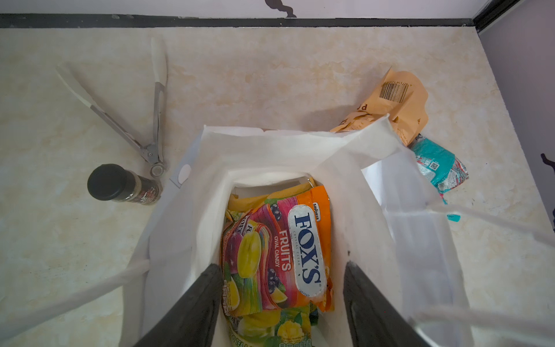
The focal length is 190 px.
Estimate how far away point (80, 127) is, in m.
0.333
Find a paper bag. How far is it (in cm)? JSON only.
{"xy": [397, 98], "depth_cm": 35.8}
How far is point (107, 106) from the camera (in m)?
0.347
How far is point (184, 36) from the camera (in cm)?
39.8
